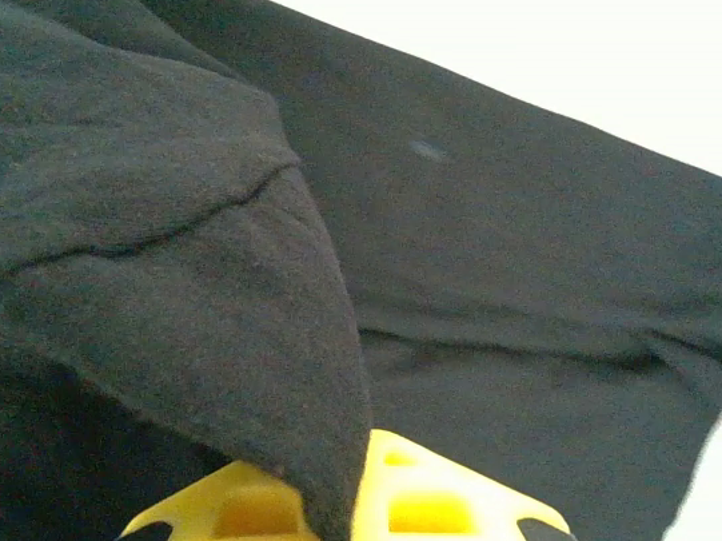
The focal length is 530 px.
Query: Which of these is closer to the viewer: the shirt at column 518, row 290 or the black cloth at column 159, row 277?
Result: black cloth
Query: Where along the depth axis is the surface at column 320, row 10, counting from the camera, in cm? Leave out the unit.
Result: 23.2
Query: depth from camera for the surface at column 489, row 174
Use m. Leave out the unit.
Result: 0.259
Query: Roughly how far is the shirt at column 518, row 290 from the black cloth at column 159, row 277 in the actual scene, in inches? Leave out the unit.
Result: 8.6
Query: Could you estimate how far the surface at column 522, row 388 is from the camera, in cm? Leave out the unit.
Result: 27.2
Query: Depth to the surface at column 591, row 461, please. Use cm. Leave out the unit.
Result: 27.8
